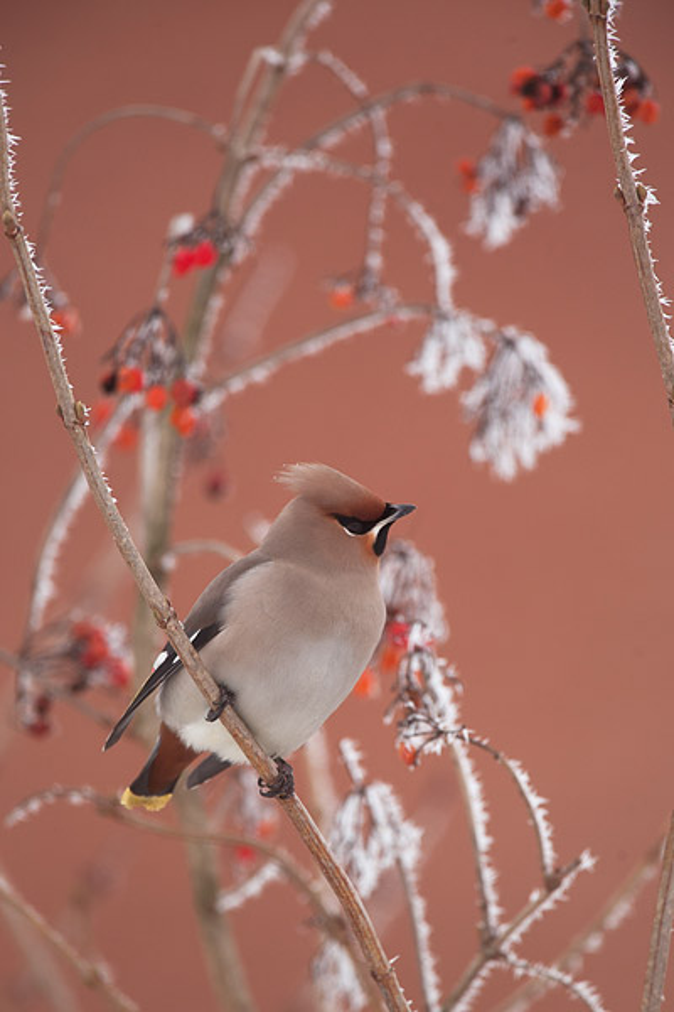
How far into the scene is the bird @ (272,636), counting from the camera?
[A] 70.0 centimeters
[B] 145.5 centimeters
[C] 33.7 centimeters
A
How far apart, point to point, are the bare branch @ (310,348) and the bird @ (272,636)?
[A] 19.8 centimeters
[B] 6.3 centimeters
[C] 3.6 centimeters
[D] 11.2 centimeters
A
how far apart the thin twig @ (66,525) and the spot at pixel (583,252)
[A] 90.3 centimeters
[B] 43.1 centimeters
B
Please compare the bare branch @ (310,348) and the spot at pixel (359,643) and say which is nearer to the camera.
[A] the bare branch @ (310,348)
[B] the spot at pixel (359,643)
B
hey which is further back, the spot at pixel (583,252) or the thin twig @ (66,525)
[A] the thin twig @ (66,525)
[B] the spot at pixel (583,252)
B
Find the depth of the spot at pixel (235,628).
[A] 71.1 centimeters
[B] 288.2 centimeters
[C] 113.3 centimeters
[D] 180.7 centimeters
A
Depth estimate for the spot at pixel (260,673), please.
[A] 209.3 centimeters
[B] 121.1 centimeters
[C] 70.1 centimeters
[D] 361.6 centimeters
C
